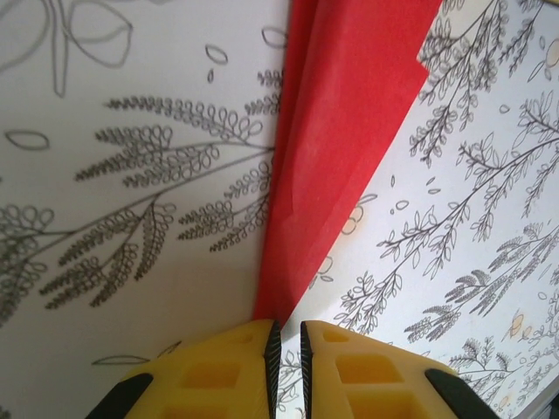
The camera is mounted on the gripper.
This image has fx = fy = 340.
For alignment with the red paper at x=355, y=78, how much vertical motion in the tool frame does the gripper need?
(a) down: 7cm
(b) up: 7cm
(b)
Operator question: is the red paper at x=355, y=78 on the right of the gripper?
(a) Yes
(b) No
(a)
